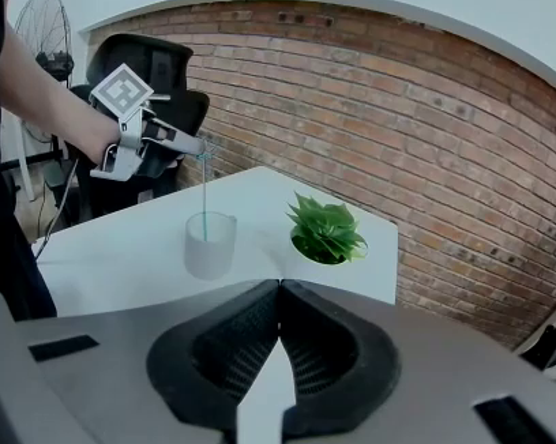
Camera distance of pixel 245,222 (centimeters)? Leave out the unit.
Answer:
52
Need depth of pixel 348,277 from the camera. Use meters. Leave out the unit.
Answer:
0.45
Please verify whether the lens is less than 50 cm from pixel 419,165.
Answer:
no
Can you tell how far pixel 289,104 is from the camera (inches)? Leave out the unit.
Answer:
28
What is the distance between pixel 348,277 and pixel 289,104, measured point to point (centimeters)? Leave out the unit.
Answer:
64
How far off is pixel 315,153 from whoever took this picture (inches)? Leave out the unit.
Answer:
29
